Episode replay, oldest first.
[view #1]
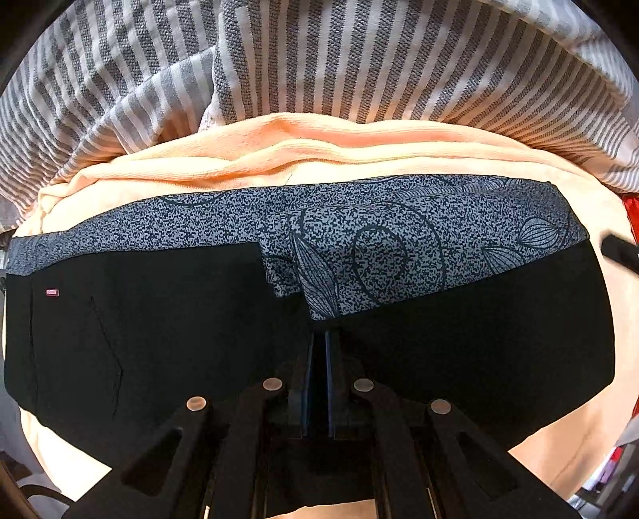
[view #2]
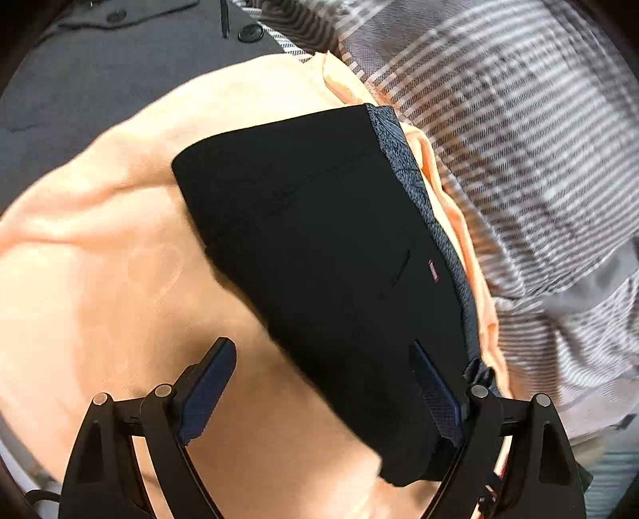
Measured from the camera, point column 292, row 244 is 136 mm away.
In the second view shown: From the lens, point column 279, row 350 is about 138 mm away.
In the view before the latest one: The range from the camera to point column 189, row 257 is 142 mm.
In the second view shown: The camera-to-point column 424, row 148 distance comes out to 226 mm.
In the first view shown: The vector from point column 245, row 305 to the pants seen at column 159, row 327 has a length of 63 mm.
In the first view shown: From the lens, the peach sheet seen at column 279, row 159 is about 149 mm away.
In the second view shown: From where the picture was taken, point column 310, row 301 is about 138 mm away.
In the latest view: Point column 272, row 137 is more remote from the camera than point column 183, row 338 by 28 mm.
